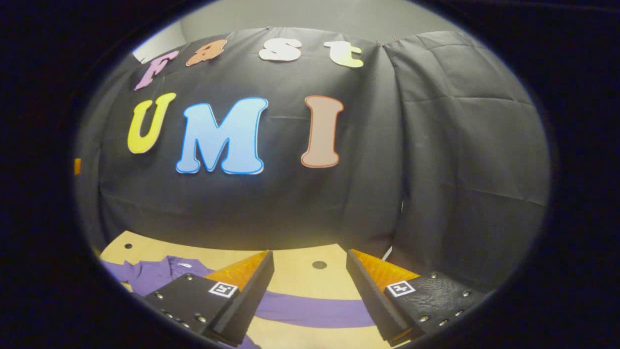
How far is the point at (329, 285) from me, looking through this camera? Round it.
37 centimetres
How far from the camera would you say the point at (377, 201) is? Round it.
64 centimetres
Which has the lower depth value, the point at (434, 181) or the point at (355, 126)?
the point at (434, 181)
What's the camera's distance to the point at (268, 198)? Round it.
57 centimetres
